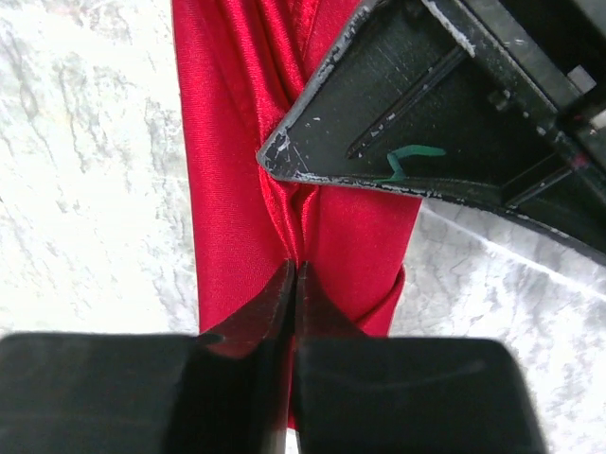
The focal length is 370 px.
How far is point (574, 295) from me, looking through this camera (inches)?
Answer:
7.1in
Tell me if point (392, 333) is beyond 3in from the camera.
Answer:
yes
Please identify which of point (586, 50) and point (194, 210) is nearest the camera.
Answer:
point (586, 50)
